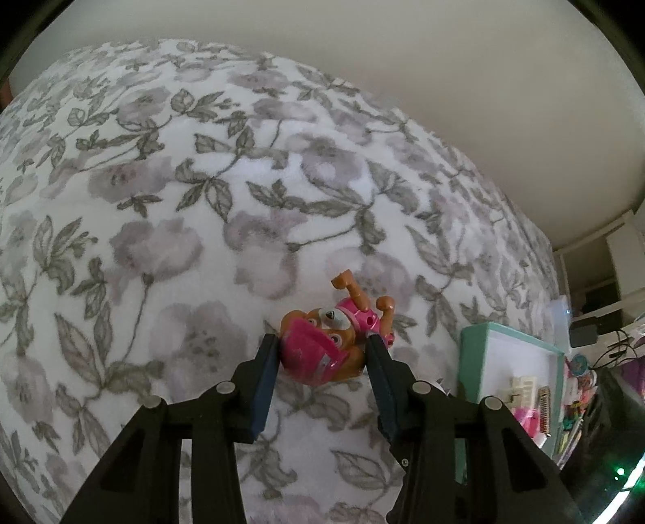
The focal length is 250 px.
viewer distance to the surface at (x=525, y=338) ... 206 mm
closer to viewer the surface at (x=128, y=188) vs the surface at (x=489, y=174) ... The surface at (x=128, y=188)
d(the surface at (x=489, y=174), the surface at (x=276, y=483)) ... 525 mm
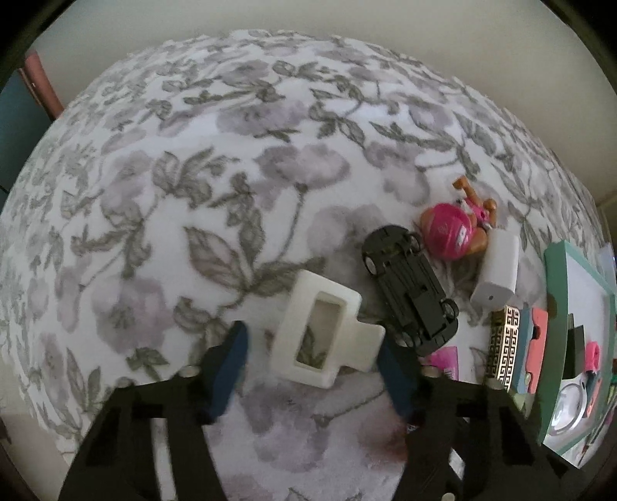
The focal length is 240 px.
viewer distance to the surface at (x=429, y=169) ... 165 mm
closer to viewer the surface at (x=297, y=244) vs the surface at (x=424, y=161) ... The surface at (x=297, y=244)
d(the surface at (x=424, y=161), the surface at (x=429, y=169)) ... 8 mm
